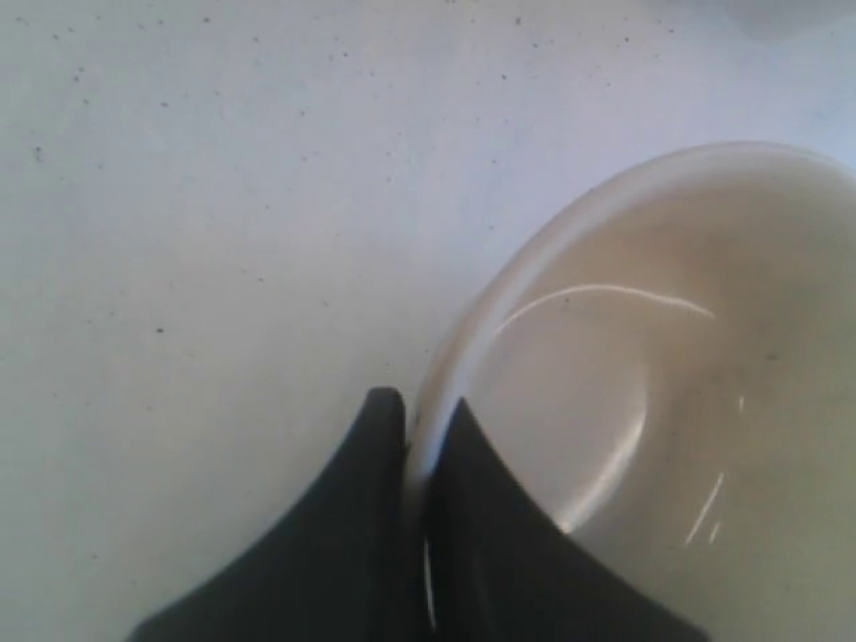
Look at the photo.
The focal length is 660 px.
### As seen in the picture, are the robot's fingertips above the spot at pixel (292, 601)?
Yes.

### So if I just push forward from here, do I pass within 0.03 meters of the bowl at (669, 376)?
no

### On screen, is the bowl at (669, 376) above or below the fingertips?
The bowl at (669, 376) appears above the fingertips in the photo.

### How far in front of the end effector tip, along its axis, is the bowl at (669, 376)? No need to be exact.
2 inches in the pointing direction.

